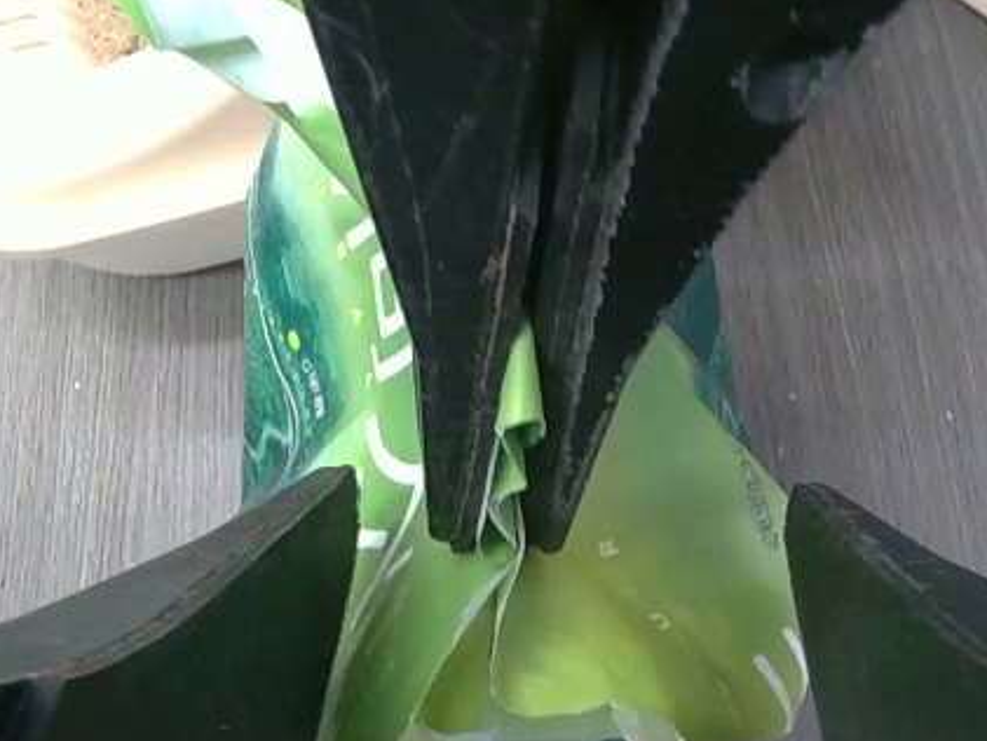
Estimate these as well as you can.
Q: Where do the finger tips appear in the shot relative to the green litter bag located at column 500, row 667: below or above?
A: above
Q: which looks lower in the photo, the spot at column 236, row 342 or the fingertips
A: the fingertips
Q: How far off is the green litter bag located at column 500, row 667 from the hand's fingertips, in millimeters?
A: 37mm
